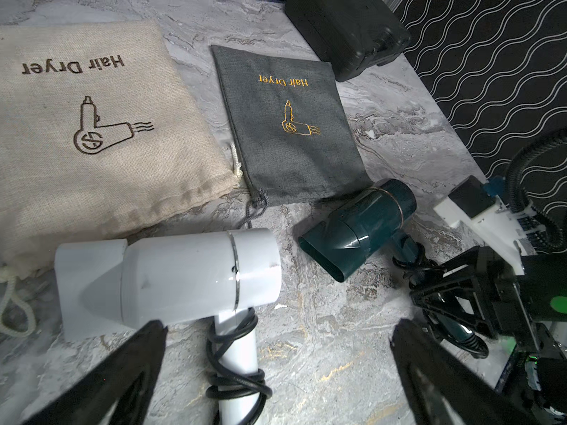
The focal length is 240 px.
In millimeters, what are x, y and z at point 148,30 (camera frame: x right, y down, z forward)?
(-178, -225, 301)

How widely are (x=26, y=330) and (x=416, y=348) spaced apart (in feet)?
0.845

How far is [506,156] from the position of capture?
55.6 cm

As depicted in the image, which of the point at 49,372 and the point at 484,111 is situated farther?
the point at 484,111

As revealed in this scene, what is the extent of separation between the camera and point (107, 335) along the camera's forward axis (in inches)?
7.85

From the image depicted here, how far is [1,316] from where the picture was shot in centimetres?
17.9

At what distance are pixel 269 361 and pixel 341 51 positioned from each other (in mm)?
458

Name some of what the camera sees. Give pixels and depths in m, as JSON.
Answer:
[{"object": "white plastic hair dryer", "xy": [182, 276], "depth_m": 0.176}]

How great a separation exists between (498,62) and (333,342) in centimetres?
66.5

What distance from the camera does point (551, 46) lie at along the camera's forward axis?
452 millimetres

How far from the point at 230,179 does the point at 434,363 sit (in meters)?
0.236

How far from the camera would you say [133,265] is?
0.168 metres

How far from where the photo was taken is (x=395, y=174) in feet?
1.384

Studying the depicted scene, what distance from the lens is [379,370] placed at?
11.18 inches

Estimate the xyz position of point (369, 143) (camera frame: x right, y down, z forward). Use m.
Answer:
(0.155, -0.117, 0.424)

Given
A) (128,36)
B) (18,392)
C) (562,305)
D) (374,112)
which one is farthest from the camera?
(374,112)

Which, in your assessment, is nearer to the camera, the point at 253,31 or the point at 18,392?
the point at 18,392

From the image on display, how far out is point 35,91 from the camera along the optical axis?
22.9 cm
